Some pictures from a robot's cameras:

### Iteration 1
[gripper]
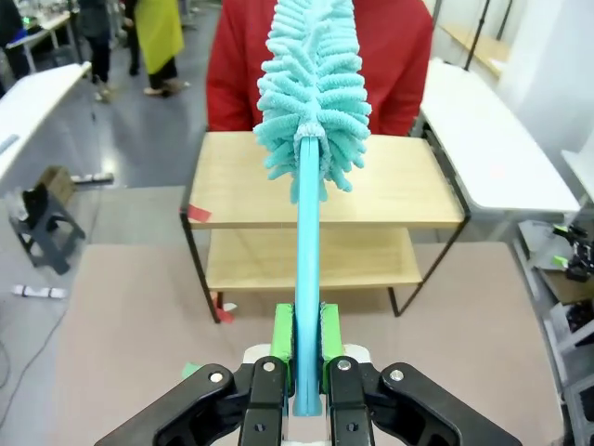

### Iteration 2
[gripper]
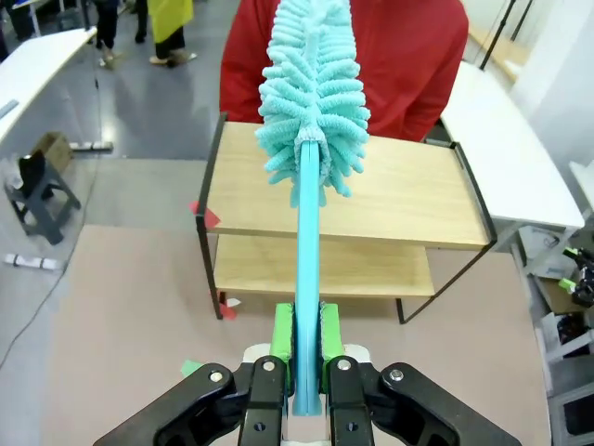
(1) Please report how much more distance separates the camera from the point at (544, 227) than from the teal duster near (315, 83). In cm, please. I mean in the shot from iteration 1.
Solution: 188.7 cm
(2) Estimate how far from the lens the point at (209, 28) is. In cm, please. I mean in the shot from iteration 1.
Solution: 418.0 cm
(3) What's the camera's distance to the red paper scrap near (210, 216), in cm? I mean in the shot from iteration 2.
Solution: 39.9 cm
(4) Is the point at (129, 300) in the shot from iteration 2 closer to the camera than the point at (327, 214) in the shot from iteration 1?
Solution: no
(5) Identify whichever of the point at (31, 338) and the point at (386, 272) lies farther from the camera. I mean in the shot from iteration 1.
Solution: the point at (31, 338)
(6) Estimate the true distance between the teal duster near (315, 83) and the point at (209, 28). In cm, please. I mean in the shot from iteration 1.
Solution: 511.1 cm
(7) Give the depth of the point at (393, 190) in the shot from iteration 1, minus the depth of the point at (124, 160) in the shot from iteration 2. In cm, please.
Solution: -152.3 cm
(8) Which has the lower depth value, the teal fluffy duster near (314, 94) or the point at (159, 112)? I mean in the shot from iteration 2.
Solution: the teal fluffy duster near (314, 94)
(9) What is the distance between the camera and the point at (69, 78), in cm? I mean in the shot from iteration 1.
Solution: 141.0 cm
